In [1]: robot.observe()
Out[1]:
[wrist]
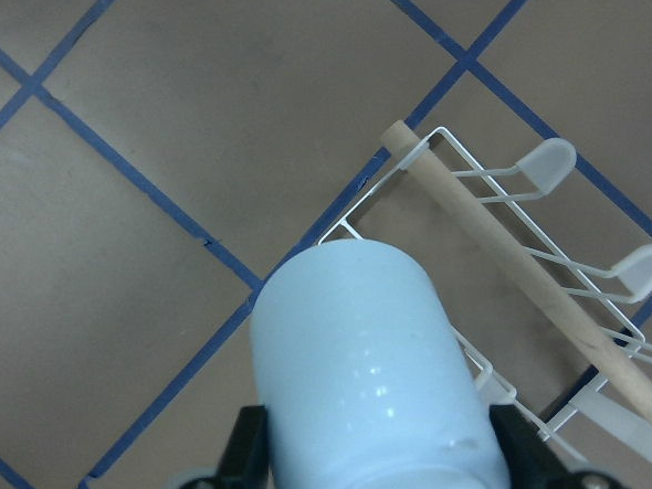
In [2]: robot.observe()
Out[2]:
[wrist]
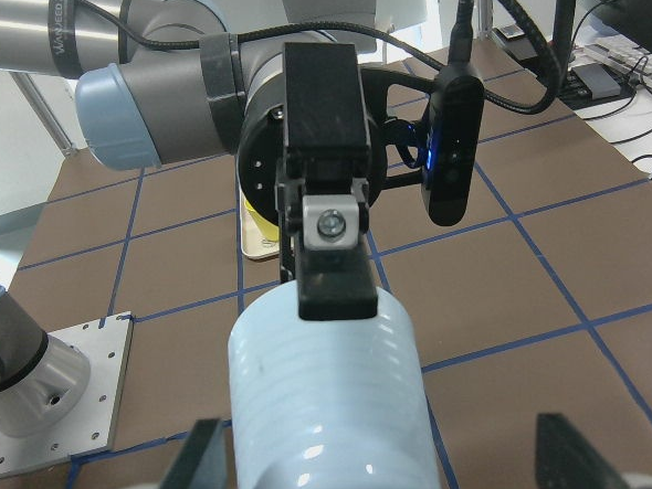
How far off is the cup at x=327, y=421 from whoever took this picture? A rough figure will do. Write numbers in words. Sixteen centimetres.
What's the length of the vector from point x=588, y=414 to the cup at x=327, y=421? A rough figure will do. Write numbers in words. Fifty-four centimetres.
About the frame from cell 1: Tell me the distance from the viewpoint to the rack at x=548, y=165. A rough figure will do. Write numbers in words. Twenty-four centimetres.
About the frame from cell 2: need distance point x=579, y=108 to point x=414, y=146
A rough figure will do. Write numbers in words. Ninety-nine centimetres.
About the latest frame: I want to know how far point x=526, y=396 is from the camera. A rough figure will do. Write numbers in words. Sixty-two centimetres.
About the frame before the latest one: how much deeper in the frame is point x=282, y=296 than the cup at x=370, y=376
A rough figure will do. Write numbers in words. Four centimetres.
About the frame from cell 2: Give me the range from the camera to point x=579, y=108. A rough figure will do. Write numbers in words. One hundred fifteen centimetres.
